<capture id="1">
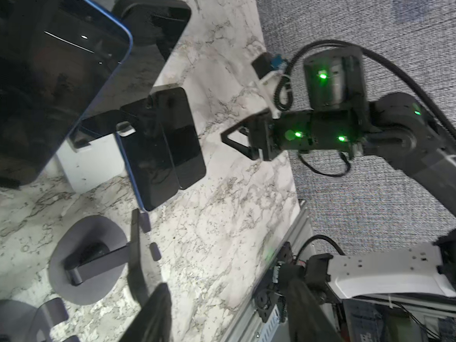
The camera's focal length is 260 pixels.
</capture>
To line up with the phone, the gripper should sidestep left.
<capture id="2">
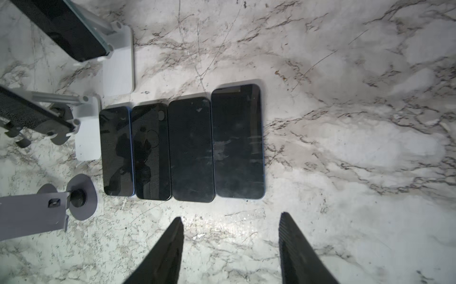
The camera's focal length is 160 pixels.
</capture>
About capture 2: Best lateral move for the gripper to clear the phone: right.
